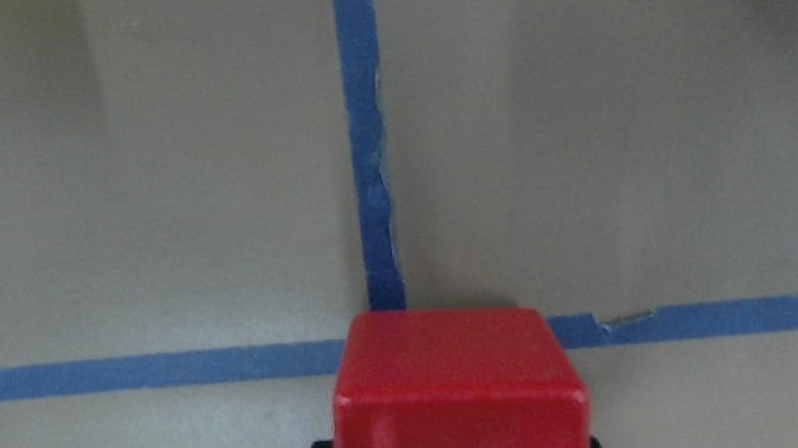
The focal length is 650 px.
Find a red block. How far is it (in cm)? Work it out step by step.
Location: (462, 406)
Edge pixels: (335, 442), (587, 442)
Span in the image = 587 − 335 = 252 px
Actual span ≈ 4.9 cm
Distance from the camera = focal length × actual span ÷ span in the image = 650 × 4.9 ÷ 252 = 12.6 cm
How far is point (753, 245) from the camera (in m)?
0.168
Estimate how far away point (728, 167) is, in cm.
16.4
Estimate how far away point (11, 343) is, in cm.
18.3
